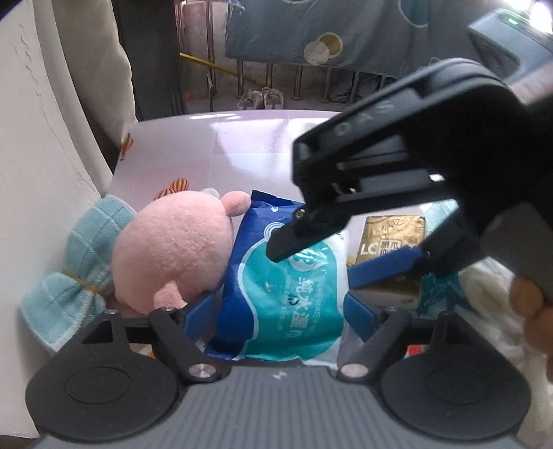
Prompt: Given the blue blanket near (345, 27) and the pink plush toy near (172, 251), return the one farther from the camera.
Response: The blue blanket is more distant.

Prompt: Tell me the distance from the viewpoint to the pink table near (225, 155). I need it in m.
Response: Roughly 0.267 metres from the viewpoint.

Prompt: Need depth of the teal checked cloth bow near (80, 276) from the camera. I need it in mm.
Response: The depth is 149 millimetres.

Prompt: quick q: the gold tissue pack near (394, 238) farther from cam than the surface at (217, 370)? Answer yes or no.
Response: Yes.

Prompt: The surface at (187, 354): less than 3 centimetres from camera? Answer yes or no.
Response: No.

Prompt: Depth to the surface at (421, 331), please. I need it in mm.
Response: 79 millimetres from the camera.

